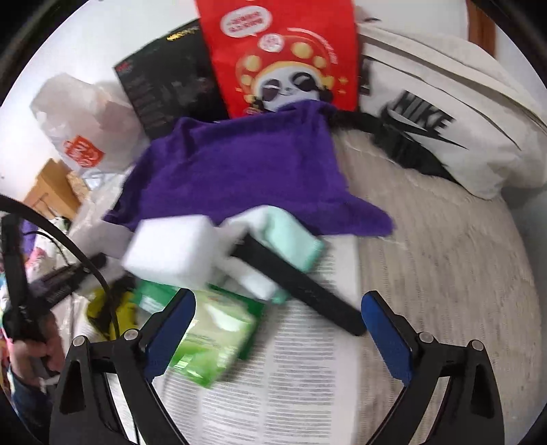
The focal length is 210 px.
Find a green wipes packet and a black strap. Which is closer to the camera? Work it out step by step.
Green wipes packet: pixel (223, 325), depth ≈ 14.2 cm
Black strap: pixel (259, 257), depth ≈ 17.0 cm
Comparison: 14.2 < 17.0
Answer: green wipes packet
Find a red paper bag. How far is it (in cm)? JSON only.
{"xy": [276, 53], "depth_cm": 23.3}
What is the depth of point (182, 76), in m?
0.272
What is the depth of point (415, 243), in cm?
18.5
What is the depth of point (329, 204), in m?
0.183
